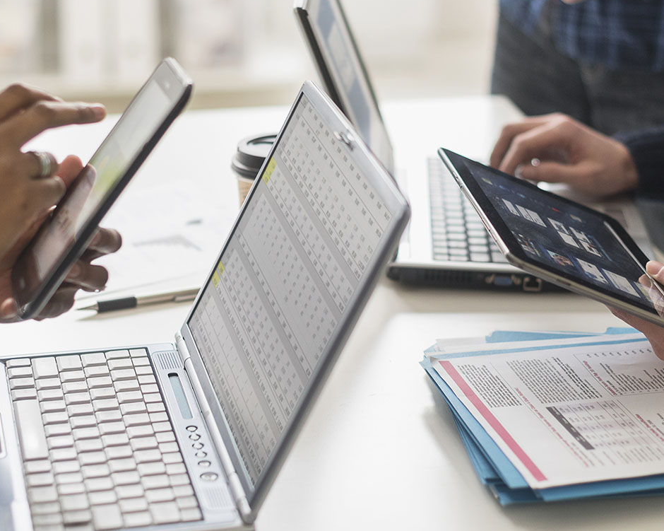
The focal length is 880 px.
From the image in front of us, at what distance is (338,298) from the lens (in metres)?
0.57

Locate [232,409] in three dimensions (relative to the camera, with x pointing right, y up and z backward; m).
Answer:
(-0.08, -0.11, -0.66)

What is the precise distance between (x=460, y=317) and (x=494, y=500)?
0.30 m

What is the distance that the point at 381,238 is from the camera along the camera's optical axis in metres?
0.54

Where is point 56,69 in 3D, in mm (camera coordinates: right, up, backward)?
(-993, 704, -3155)

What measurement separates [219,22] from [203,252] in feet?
7.69

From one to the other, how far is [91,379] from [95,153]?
215 millimetres

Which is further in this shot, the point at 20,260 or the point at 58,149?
the point at 58,149

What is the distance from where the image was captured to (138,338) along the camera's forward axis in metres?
0.86

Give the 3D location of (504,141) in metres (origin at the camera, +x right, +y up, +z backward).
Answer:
(0.24, 0.17, -1.22)

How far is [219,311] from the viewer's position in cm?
74

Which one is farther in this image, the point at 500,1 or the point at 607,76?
the point at 500,1

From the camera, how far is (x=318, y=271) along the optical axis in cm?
60

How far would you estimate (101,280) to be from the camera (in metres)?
0.86

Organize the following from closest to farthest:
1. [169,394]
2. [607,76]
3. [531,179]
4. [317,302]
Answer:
[317,302]
[169,394]
[531,179]
[607,76]

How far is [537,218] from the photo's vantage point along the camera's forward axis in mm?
829

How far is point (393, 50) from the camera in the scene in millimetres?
3614

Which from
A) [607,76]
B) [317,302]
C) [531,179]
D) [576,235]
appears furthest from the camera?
[607,76]

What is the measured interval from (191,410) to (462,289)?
403mm

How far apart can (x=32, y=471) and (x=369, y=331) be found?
381 millimetres

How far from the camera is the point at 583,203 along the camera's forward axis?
4.00 ft

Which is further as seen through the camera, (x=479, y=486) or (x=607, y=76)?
(x=607, y=76)

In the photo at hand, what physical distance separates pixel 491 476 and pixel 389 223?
23 centimetres
